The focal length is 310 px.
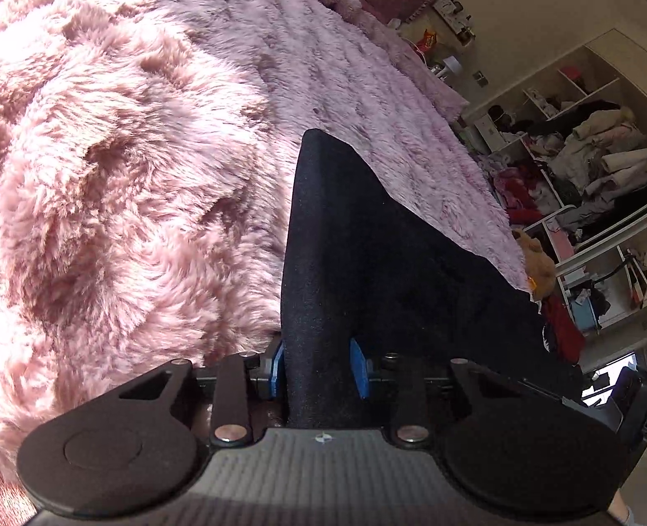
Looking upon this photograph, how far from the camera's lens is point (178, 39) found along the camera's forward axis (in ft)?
0.504

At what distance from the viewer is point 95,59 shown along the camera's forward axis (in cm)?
10.5

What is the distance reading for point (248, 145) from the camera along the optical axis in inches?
6.29

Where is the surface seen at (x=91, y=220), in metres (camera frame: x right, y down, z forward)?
(-0.084, -0.016, 0.089)

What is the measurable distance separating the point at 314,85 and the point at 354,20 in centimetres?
57.2

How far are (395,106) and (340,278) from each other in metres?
0.395

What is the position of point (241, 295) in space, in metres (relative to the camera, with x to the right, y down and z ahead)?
(-0.033, 0.013, 0.123)

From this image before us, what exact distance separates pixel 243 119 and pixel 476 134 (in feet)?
8.893

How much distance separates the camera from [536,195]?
1.736 meters

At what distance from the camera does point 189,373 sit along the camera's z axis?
0.268ft

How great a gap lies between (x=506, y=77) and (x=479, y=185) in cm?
232.2

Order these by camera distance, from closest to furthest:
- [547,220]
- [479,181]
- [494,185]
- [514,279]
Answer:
[514,279], [479,181], [547,220], [494,185]

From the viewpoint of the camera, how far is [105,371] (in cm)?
7.4

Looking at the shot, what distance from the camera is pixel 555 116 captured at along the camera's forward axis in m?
1.702

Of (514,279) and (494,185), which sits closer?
(514,279)

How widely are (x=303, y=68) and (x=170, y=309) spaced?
262 millimetres

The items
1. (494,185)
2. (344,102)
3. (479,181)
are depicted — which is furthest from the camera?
(494,185)

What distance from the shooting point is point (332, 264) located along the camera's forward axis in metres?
0.141

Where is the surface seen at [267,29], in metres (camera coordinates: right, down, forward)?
(-0.058, -0.245, 0.253)

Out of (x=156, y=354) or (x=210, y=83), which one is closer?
(x=156, y=354)

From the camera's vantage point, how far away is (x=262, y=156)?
6.42 inches

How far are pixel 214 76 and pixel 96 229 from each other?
133 millimetres

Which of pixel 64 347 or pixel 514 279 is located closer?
pixel 64 347
